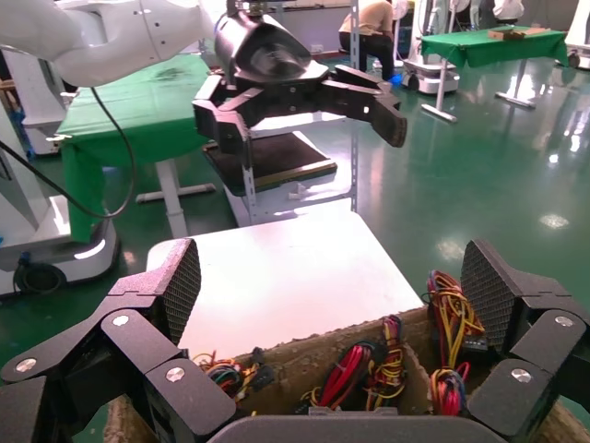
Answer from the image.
Which one is deeper in the image, the point at [516, 127] or the point at [254, 232]? The point at [516, 127].
For this photo, is the point at [139, 116] or the point at [532, 203] closer to the camera? The point at [139, 116].
What is the distance between the camera and the point at [525, 114]? Measure in meters. Around 3.7 m.
How far away does the point at [268, 151] sit from the point where this was shot? Measure in meters. Around 2.1 m.
Depth to the point at [387, 406], please. Measure in meters. Around 0.4 m.
The point at [387, 406] to the point at [268, 151], how far? Measure in meters. Around 1.7 m.
